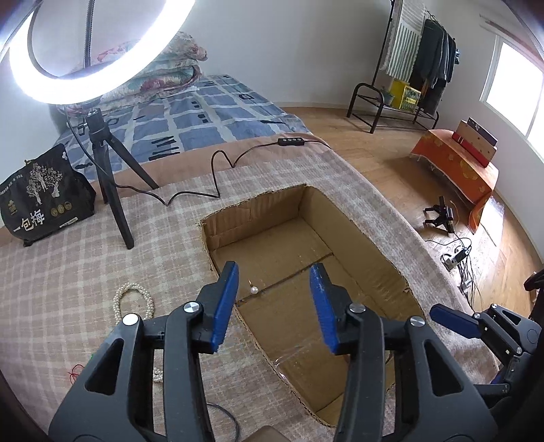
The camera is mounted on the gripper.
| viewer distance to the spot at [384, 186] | 100.7 centimetres |
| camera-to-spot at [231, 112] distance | 64.3 centimetres |
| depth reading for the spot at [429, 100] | 151.1 centimetres |
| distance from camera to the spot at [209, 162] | 40.4 centimetres |
